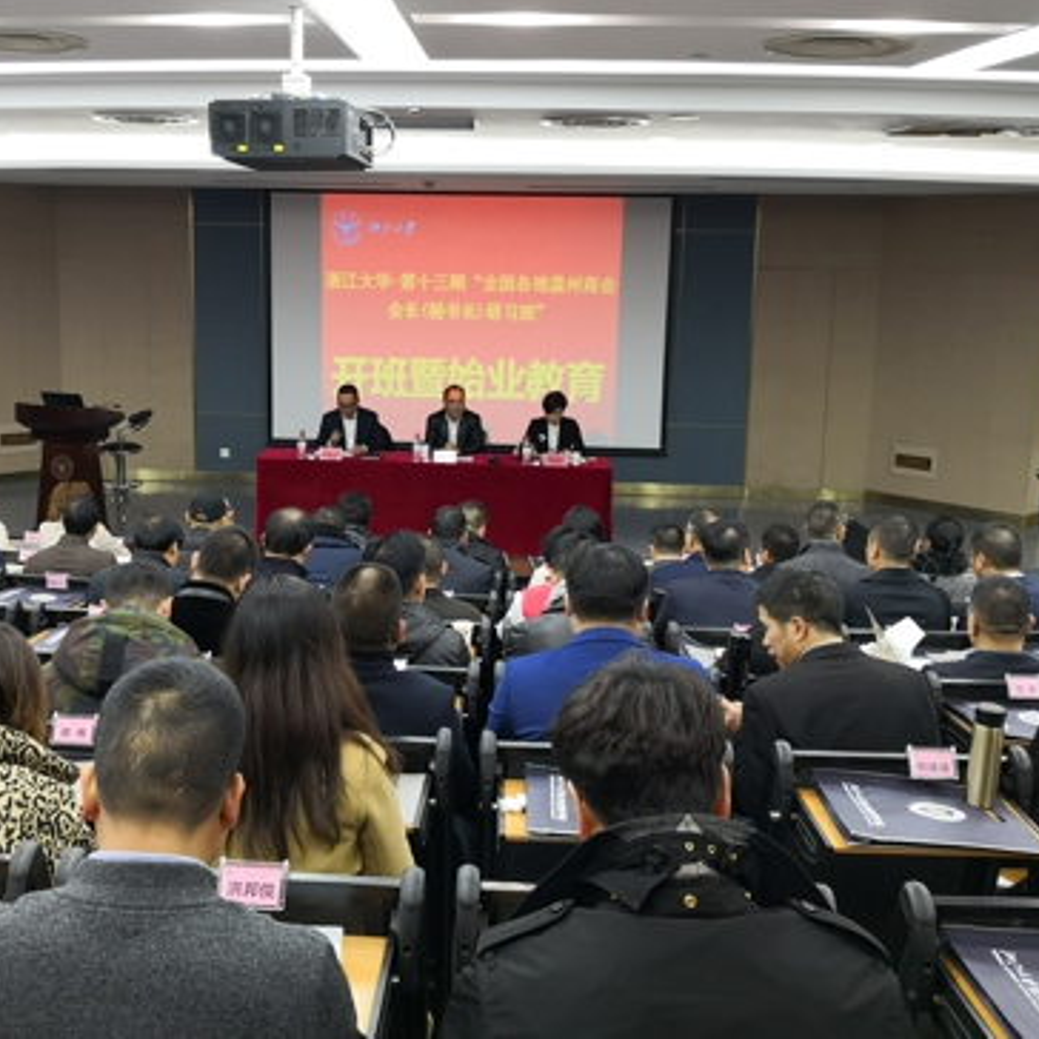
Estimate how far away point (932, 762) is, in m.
2.497
